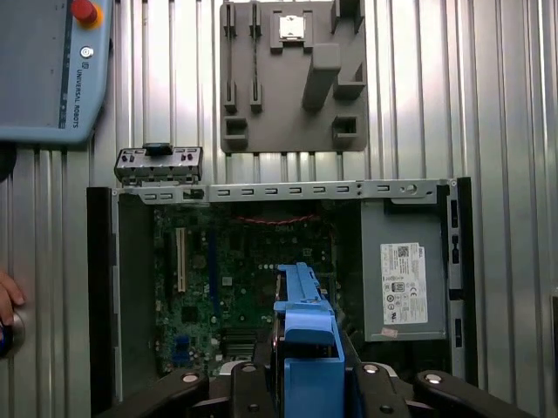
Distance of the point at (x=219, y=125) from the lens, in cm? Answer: 49.0 cm.
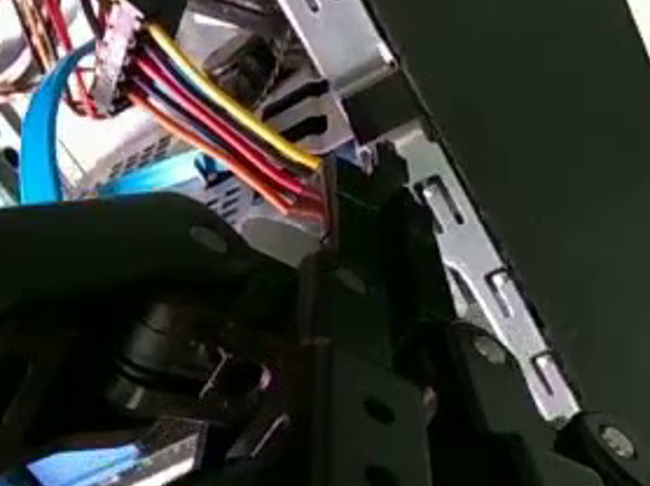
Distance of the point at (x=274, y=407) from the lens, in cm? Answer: 9.8 cm.
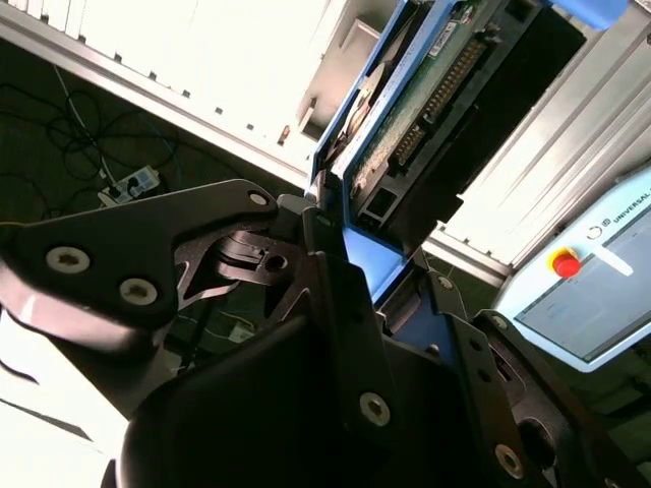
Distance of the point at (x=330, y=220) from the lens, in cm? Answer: 11.9 cm.
